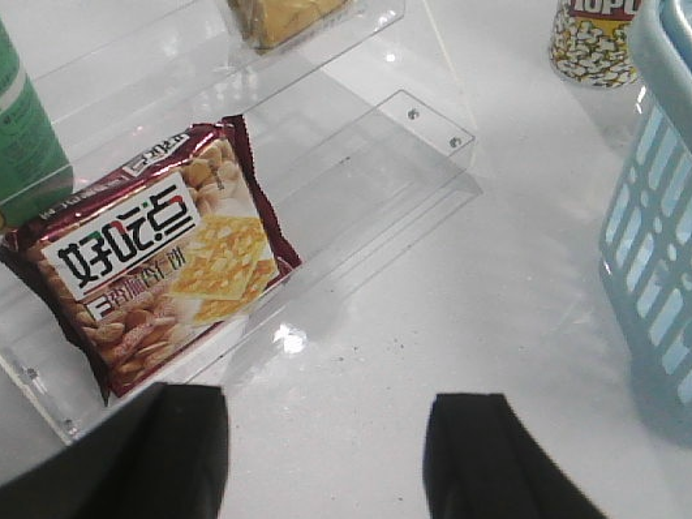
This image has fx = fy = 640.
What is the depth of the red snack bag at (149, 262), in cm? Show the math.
Actual size ≈ 13.7 cm
Endpoints: (57, 318), (264, 194)
Size in pixels = sqrt((264 - 57)^2 + (318 - 194)^2) = 241 px
Distance = focal length * actual size / size in pixels = 640 * 13.7 / 241 = 36.4 cm
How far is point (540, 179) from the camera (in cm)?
50.1
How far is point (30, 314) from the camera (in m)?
0.438
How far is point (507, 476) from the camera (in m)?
0.090
